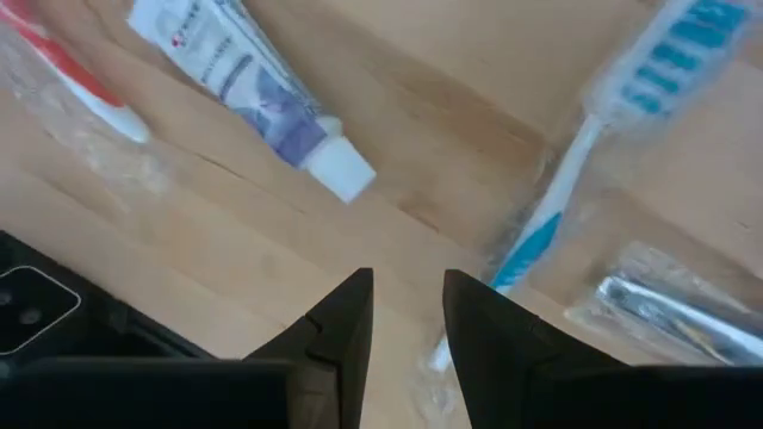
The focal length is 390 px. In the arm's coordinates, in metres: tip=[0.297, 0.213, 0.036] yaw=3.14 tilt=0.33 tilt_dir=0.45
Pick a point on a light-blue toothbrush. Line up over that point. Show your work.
Light-blue toothbrush: pixel (680, 53)
Going straight down, the gripper lands at: (439, 214)
Error right in the picture ≈ 0.056 m
Error up in the picture ≈ 0.059 m
Picture right, in the arm's axes = (cos(yaw), sin(yaw)) = (cos(3.14), sin(3.14)) = (-1.000, 0.002)
Picture up, in the arm's axes = (-sin(yaw), cos(yaw)) = (-0.002, -1.000)
Move = error right · picture right + error up · picture up = 0.056 · (-1.000, 0.002) + 0.059 · (-0.002, -1.000) = (-0.056, -0.059) m
Goal = tip + move = (0.297, 0.213) + (-0.056, -0.059) = (0.241, 0.154) m
Distance to move = √((-0.056)² + (-0.059)²) = 0.081 m
Lined up to begin with (within 0.02 m)? 0.081 ≥ 0.02, so no
